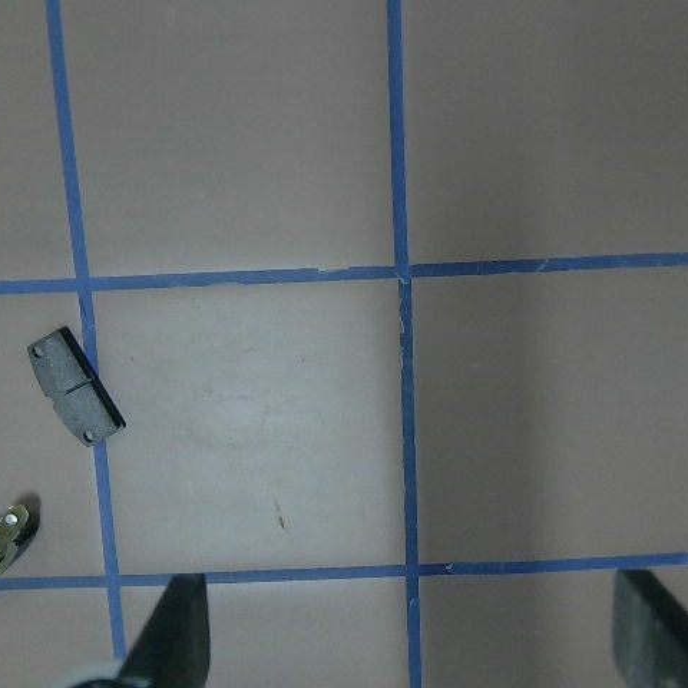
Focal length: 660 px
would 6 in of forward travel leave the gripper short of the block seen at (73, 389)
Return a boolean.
true
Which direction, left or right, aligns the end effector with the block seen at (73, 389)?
Left, judging by the image.
